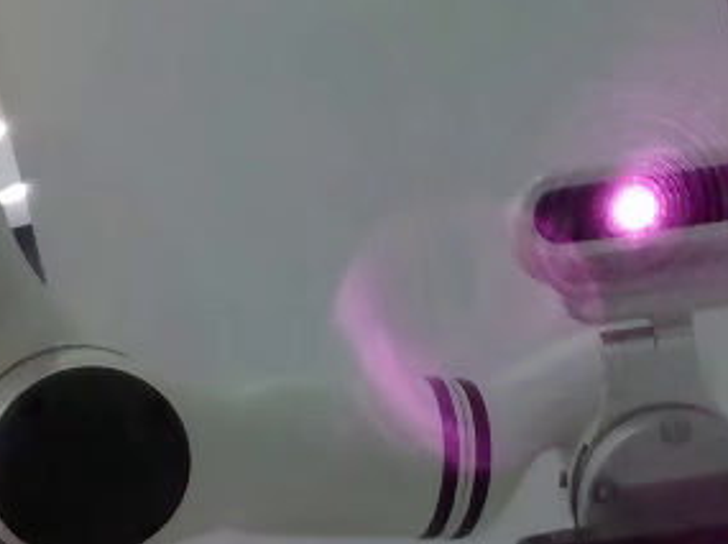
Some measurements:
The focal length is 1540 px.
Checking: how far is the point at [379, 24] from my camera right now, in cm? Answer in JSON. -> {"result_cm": 80.1}
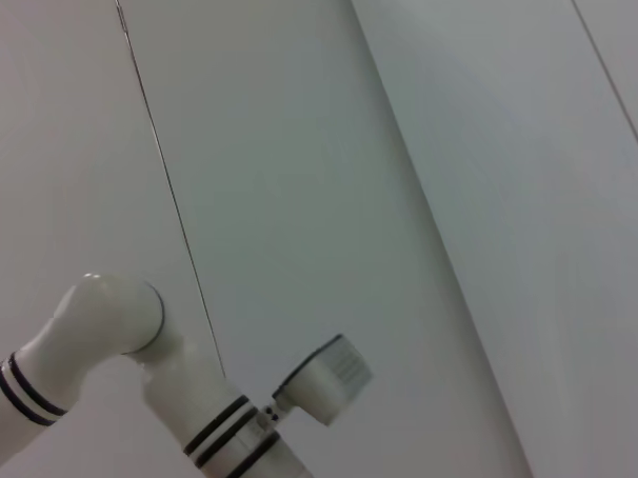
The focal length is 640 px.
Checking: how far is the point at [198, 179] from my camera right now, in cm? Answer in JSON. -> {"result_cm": 88.3}
